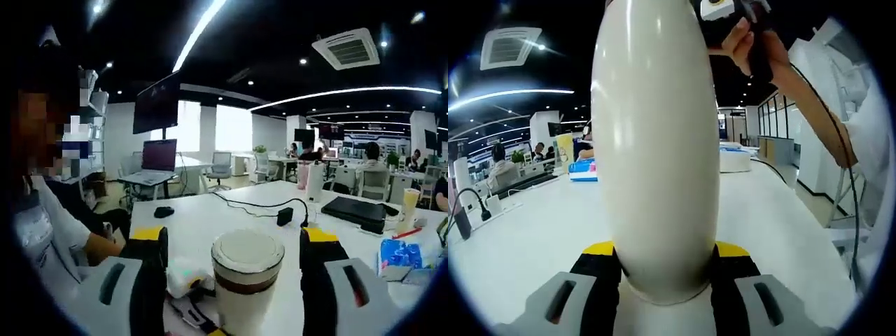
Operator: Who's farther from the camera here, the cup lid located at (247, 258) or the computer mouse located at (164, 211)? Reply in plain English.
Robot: My answer is the computer mouse.
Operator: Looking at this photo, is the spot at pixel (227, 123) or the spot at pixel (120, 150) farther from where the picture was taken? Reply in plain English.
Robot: The farther one is the spot at pixel (227, 123).
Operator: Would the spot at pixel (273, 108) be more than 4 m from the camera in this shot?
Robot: Yes.
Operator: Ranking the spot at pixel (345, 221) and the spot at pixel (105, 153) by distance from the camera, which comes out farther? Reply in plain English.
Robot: I'd go with the spot at pixel (105, 153).
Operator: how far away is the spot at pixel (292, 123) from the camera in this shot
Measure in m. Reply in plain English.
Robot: Estimated at 6.04 m.
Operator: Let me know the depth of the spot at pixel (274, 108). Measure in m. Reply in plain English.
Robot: It's about 5.83 m away.
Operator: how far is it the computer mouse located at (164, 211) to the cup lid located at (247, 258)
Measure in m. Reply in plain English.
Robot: About 0.60 m apart.
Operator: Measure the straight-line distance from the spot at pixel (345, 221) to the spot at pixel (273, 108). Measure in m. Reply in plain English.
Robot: It's about 6.17 m.
